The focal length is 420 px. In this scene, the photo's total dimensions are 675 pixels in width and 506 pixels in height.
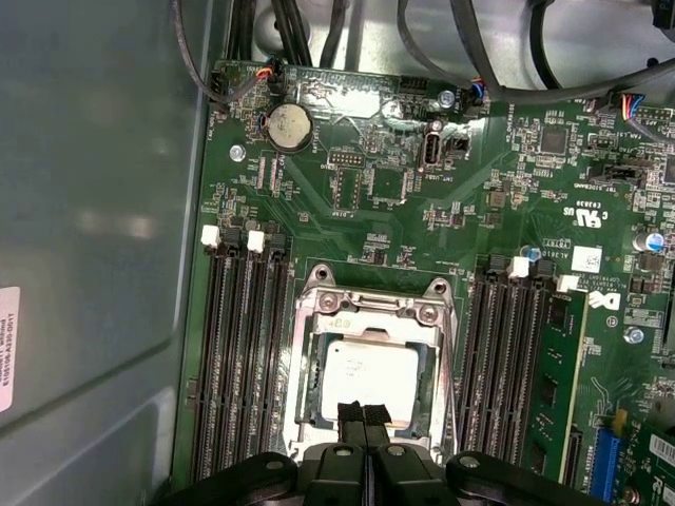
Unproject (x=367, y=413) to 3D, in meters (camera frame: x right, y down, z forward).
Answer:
(0.010, 0.054, 0.144)

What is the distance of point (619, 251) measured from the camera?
0.632 ft

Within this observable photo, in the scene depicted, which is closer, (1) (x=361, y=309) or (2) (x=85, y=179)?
(2) (x=85, y=179)

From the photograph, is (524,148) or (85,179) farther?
(524,148)

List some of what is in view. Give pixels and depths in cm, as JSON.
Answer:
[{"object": "cpu cover", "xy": [369, 308], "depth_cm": 19.2}]

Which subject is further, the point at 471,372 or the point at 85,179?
the point at 471,372

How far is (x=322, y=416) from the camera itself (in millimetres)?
193

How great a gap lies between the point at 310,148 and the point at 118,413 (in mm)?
136

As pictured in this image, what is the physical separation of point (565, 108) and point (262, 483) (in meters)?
0.198

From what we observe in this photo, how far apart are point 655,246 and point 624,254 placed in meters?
0.012

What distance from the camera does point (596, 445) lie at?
0.197 meters

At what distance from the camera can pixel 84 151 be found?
0.386ft

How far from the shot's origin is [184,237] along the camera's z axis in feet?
0.637

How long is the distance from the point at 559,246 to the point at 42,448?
210 millimetres

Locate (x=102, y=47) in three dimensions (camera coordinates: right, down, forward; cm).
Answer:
(-6.8, -6.2, 12.0)

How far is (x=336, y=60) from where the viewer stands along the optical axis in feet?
0.687

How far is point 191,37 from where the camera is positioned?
0.576 ft

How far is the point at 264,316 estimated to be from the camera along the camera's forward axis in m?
0.199
